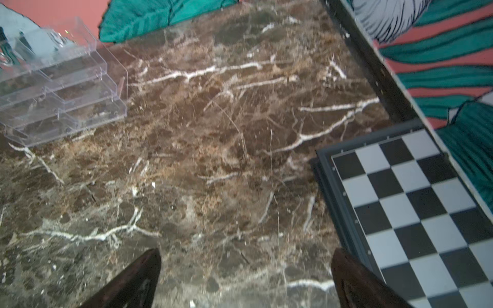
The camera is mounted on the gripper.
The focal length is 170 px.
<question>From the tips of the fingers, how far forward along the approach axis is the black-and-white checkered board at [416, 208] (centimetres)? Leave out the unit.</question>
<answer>7.3</answer>
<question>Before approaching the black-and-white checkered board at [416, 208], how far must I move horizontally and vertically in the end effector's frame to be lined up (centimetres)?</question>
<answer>17.7 right / 3.3 down</answer>
